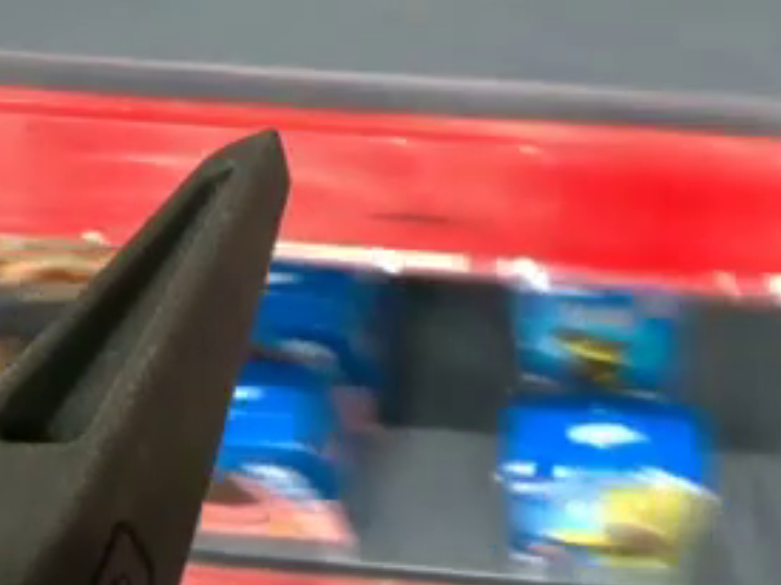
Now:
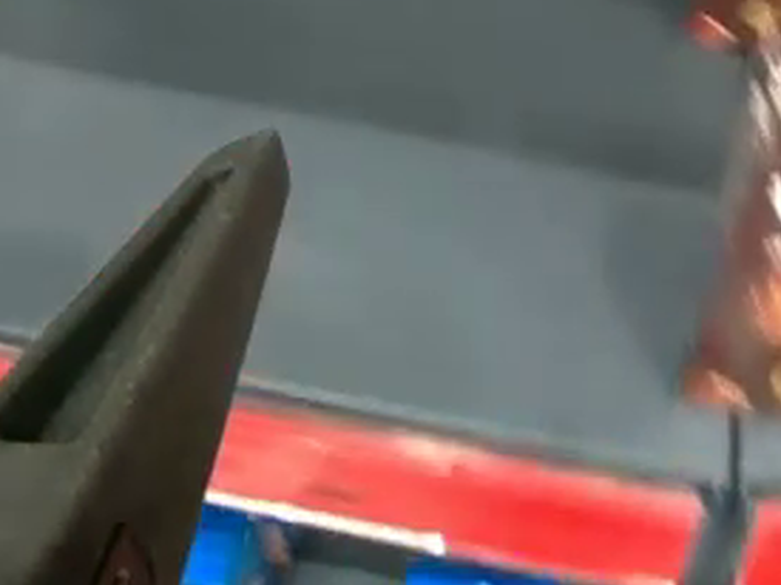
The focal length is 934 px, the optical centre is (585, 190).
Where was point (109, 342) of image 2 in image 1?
on the gripper
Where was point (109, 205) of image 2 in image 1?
out of view
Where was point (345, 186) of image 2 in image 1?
out of view
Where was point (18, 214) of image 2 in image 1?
out of view
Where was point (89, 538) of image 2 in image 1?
on the gripper
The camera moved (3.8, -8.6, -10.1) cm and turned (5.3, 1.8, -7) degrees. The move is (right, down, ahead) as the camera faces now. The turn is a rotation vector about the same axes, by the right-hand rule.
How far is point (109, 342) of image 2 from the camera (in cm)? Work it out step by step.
Match in image 1: it moves with the camera, so can't triangulate
Depth by eye: about 8.8 cm
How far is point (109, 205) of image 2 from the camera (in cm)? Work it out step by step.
Match in image 1: out of view, so can't triangulate
Depth by eye: about 37.6 cm
